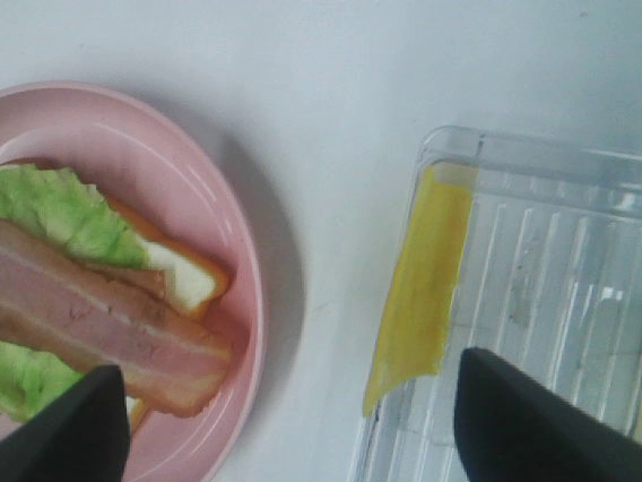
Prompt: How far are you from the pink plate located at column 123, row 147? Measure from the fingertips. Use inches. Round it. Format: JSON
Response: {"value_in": 8}

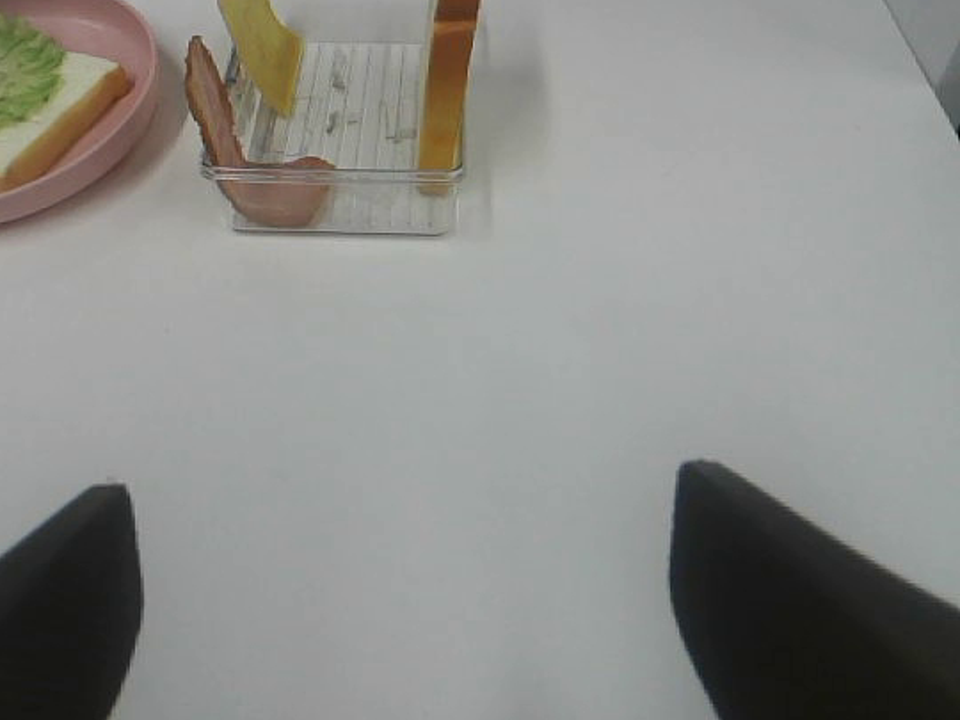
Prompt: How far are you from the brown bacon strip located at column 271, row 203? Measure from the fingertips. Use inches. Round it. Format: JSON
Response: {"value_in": 14}

